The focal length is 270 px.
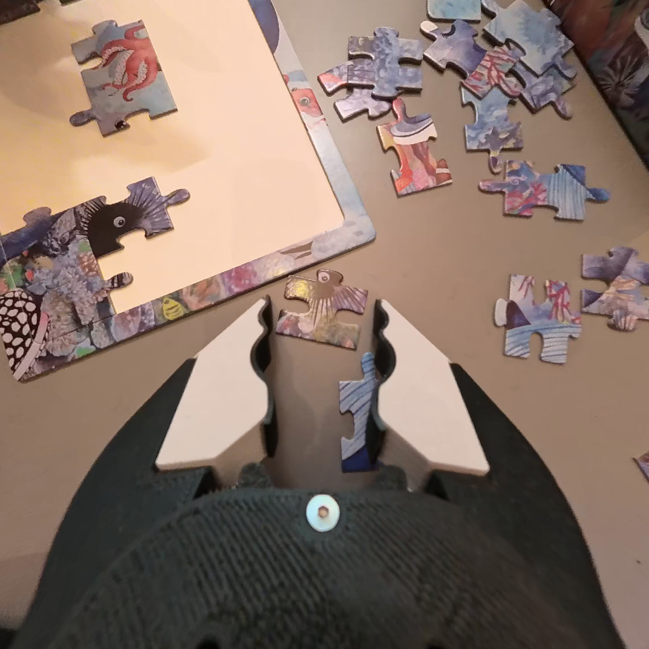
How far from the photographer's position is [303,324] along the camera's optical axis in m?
0.15

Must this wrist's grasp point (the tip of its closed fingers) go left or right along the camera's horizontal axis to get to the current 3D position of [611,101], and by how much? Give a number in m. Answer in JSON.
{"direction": "right", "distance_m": 0.176}

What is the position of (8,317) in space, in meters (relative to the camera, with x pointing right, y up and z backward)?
(-0.177, 0.004, -0.152)

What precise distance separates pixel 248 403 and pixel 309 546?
0.04 meters

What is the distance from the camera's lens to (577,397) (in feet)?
0.49

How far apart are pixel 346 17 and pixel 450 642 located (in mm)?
277

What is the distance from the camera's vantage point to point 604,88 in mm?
168

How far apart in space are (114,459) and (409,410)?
72 mm

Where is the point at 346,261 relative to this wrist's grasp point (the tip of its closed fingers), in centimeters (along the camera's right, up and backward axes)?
(1.3, 2.2, -0.7)

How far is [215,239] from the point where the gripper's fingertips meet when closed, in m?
0.07

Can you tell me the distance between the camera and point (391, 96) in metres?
0.17

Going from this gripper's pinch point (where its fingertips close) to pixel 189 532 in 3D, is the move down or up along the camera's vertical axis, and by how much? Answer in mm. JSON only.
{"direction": "down", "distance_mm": 50}

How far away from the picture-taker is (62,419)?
147 mm

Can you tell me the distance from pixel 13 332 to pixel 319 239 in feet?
0.59

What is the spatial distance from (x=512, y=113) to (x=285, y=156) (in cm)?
14.4

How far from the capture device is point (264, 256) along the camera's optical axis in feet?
0.52

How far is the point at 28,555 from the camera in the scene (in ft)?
0.46

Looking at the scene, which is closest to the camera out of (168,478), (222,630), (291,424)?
(222,630)

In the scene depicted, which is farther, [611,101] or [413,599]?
[611,101]

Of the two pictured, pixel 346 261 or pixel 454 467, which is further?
pixel 346 261

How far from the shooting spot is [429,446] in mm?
65

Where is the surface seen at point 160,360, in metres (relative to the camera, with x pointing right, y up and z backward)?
(-0.092, -0.020, -0.152)

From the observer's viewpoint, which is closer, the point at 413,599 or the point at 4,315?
the point at 413,599

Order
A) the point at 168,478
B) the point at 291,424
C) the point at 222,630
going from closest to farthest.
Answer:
the point at 222,630
the point at 168,478
the point at 291,424

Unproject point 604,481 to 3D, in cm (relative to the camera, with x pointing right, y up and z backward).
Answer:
(14.9, -8.4, -14.5)

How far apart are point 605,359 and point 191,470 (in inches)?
8.26

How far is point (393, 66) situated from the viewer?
16.9 centimetres
